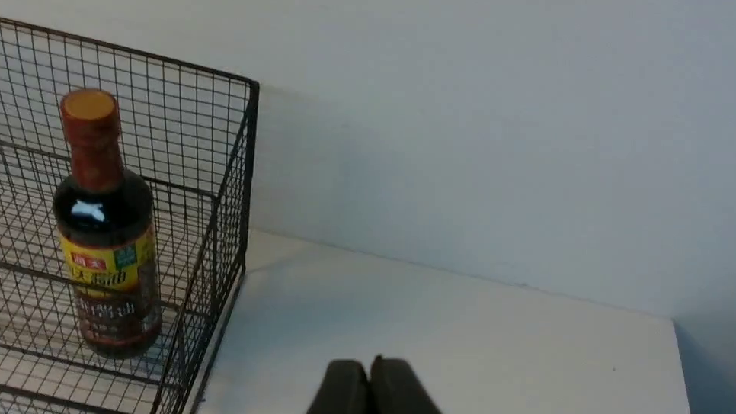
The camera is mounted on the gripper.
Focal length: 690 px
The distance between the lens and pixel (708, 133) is 58.2 centimeters.
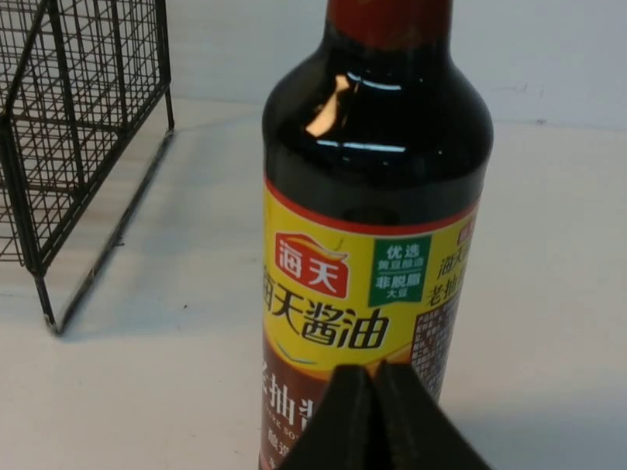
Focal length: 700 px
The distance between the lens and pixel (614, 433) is 32.1 centimeters.
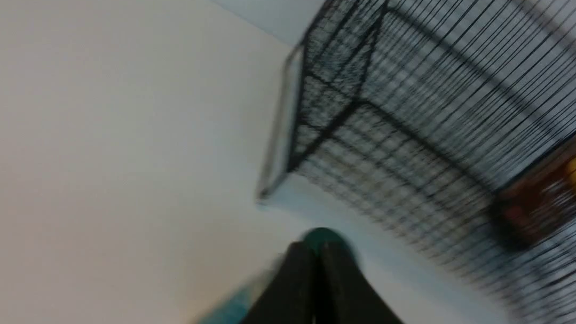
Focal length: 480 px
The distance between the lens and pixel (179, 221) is 31.7 centimeters.
